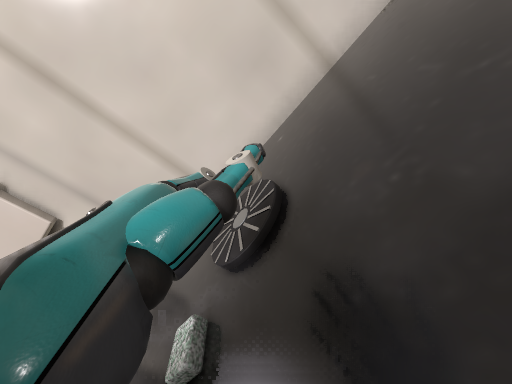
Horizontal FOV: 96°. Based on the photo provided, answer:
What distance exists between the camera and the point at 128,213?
6.1 cm

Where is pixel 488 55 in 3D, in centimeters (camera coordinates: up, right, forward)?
(7.1, 12.2, 12.0)

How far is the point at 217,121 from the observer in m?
0.387

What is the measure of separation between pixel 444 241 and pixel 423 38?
0.179m

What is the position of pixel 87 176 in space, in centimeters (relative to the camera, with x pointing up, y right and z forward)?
(2.8, -30.3, 41.4)

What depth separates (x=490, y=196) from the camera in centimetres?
8.2

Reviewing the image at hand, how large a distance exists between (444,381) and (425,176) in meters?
0.079

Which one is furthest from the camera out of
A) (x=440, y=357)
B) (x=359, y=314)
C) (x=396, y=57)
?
(x=396, y=57)

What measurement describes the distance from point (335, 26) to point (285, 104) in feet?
0.418

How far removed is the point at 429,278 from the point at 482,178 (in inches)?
1.73

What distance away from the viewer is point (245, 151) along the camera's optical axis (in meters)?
0.092

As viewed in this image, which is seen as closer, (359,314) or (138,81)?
(359,314)

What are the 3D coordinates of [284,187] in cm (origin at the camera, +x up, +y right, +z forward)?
(0.4, 2.7, 21.8)

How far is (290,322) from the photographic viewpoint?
0.119 m

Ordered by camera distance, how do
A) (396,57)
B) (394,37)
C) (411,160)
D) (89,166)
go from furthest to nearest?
(89,166)
(394,37)
(396,57)
(411,160)

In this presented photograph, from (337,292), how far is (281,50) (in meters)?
0.355

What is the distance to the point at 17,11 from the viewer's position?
0.306 metres

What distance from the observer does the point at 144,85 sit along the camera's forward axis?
35.6 cm

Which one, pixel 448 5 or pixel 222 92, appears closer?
pixel 448 5

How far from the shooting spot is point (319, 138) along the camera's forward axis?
0.221 metres

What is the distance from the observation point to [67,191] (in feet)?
1.390

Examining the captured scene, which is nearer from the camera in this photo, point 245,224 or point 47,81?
point 245,224

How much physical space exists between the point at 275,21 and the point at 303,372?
1.306 ft
